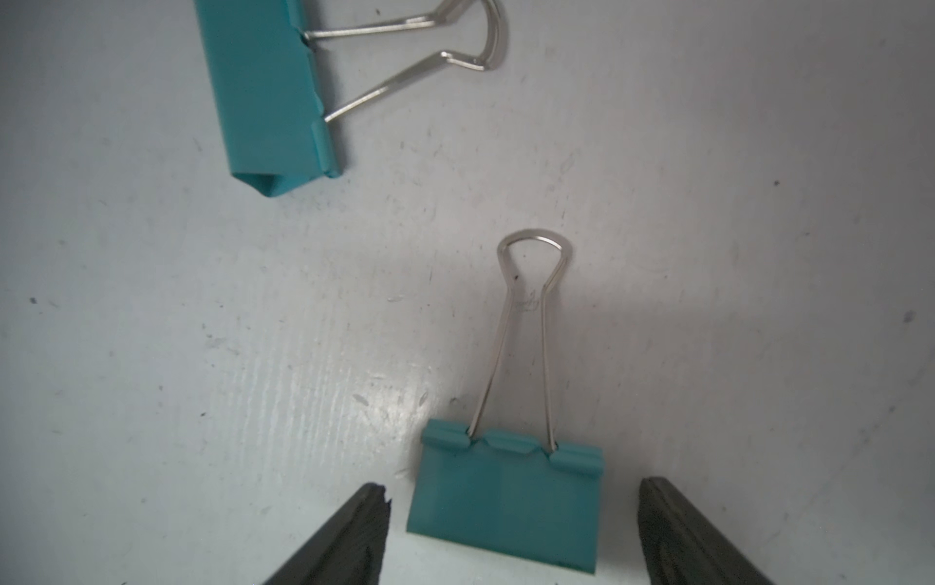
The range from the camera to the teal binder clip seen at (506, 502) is 87 mm.
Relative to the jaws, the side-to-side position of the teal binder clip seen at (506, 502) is 1 mm to the right.
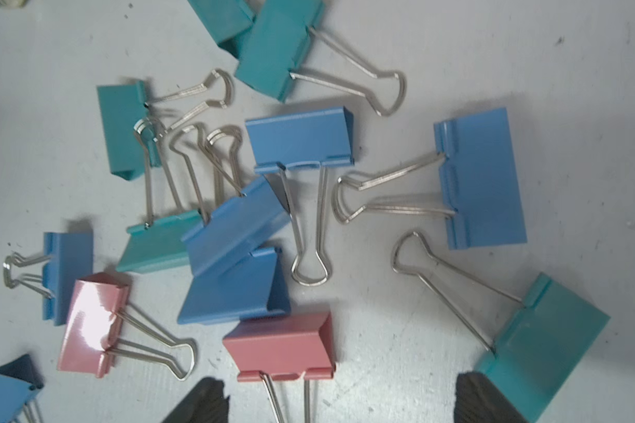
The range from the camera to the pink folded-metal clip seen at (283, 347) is 153 mm.
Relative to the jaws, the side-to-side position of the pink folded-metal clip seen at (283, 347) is 19 mm to the left.
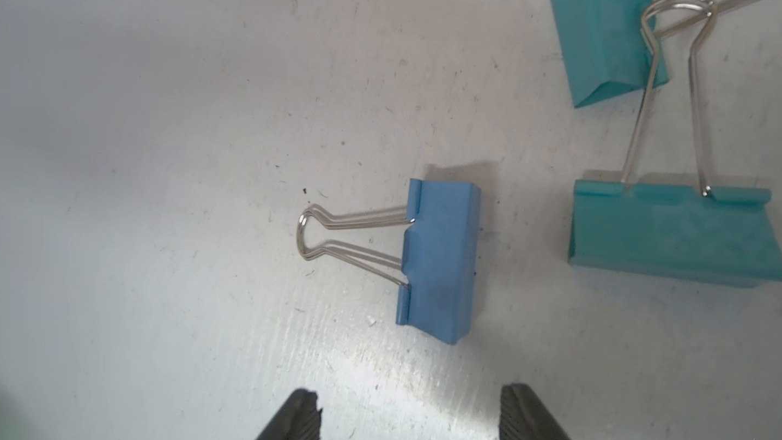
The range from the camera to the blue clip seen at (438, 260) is 125 mm.
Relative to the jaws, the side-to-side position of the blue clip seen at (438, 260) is 14 mm to the right.
